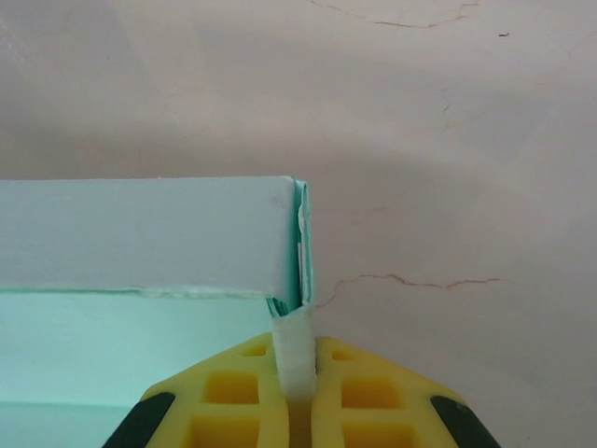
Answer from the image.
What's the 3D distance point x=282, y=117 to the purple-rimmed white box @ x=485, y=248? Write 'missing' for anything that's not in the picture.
missing

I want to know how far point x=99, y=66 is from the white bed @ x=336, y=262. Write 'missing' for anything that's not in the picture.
missing

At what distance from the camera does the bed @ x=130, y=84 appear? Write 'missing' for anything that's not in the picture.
missing

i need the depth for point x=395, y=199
approx. 0.19 m

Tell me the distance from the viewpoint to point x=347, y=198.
approx. 0.19 m

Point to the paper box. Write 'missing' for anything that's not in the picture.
x=139, y=253

